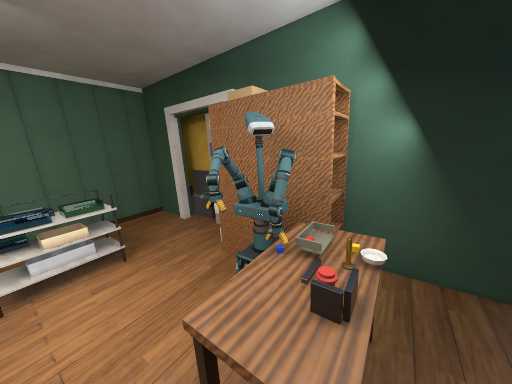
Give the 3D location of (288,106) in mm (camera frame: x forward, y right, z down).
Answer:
(1760, 290, -762)

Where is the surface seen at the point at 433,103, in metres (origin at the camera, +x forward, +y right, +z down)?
(1.653, 1.486, -0.741)

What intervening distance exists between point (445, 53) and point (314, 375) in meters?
2.308

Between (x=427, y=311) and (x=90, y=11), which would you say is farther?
(x=90, y=11)

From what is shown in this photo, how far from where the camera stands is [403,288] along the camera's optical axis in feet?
6.226

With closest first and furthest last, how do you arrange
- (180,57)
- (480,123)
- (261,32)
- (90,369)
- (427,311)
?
(90,369) → (480,123) → (427,311) → (261,32) → (180,57)

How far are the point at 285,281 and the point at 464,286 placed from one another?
6.568 ft

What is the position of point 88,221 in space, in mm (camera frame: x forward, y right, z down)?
(3673, -3115, 549)

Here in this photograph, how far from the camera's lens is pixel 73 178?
344.8cm

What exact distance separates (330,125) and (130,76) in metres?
3.669

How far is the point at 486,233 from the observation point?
163.9 centimetres

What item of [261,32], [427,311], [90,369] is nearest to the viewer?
[90,369]

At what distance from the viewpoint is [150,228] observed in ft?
12.187

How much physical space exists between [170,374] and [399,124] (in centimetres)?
265.4

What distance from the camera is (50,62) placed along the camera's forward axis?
2773 mm

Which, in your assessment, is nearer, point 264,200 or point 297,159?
point 264,200

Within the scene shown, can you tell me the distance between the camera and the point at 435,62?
5.233 feet

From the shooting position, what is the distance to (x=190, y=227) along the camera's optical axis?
3.656m

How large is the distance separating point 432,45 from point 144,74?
388.8cm

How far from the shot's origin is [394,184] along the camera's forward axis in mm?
1936

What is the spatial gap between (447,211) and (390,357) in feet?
4.277

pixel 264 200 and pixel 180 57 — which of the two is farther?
pixel 180 57

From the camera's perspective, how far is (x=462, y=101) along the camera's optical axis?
155.6 centimetres
